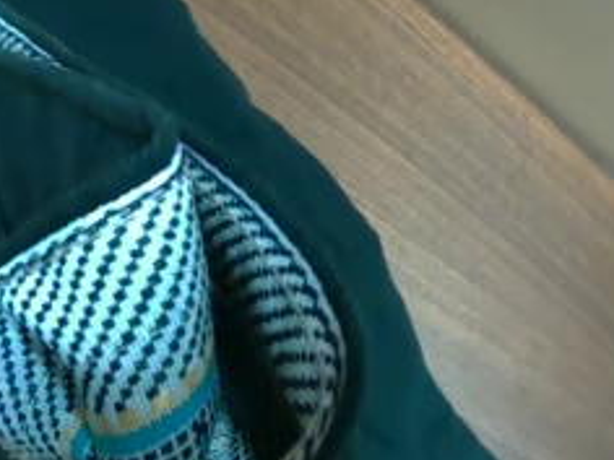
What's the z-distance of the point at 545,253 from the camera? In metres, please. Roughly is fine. 0.61 metres.
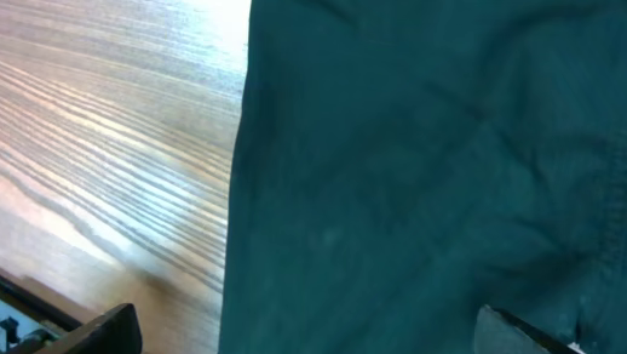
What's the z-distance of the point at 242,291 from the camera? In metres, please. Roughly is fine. 0.26 metres.
